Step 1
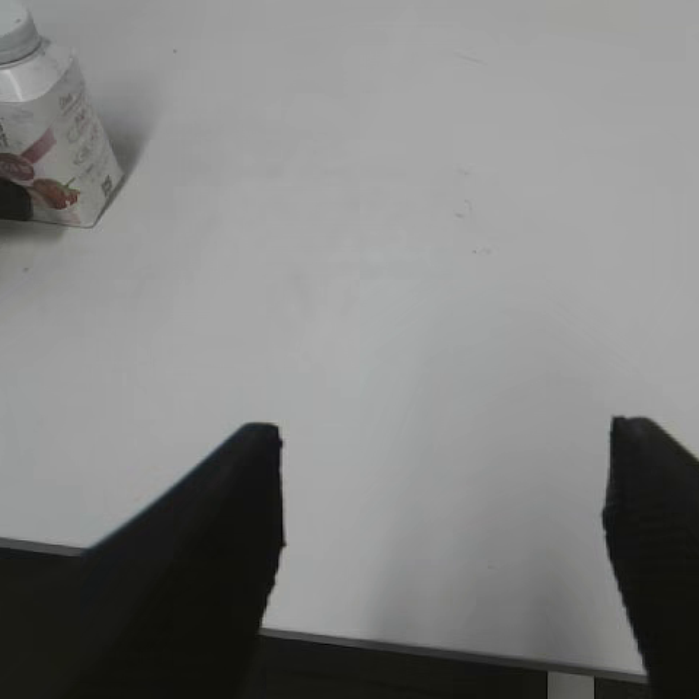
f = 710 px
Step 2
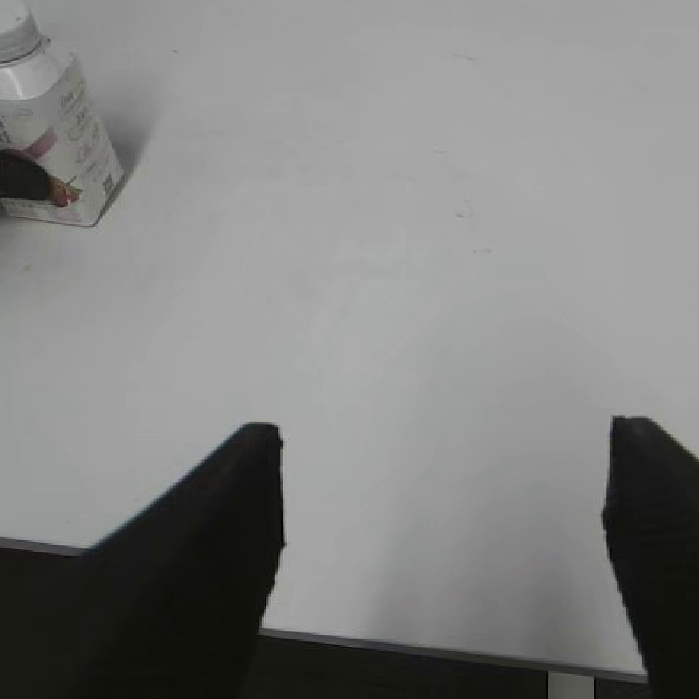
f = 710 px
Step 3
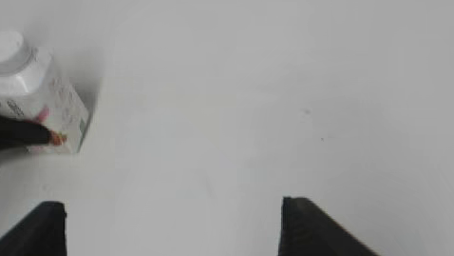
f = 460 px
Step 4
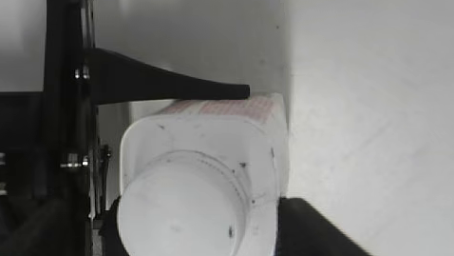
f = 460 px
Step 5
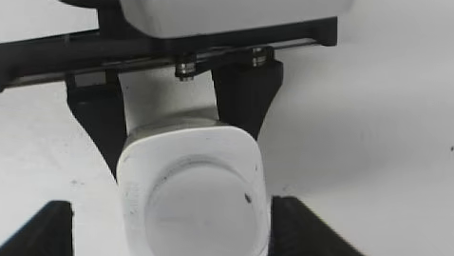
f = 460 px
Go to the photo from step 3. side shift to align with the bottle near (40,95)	Left 11.1cm.
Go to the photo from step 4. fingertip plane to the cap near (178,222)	1.3cm.
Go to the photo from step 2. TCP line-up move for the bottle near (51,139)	Left 21.1cm, up 0.2cm.
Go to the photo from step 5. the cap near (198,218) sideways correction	Right 0.8cm.
